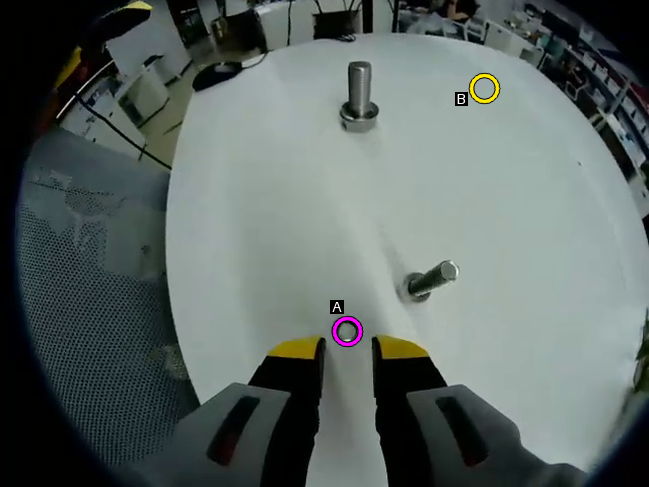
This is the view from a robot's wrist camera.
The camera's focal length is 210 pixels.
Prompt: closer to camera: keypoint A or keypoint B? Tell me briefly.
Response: Keypoint A sits closer.

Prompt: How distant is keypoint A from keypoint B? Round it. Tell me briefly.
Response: Best guess: 40 cm.

